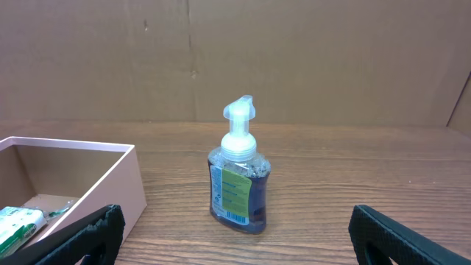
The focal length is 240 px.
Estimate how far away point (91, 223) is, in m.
0.077
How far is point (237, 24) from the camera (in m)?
0.532
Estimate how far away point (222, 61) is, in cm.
56.9
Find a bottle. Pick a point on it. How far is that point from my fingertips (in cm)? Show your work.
Where the fingertips would meet: pixel (232, 219), depth ≈ 9.5 cm
Bottle: pixel (239, 166), depth ≈ 27.6 cm
Forward = object depth − fingertip depth = 27.6 − 9.5 = 18.1 cm
Right of the fingertips ≈ 0.7 cm
Down from the fingertips ≈ 0.6 cm
Total distance = √(forward² + right² + down²) = √(18.1² + 0.7² + 0.6²) = 18.1 cm
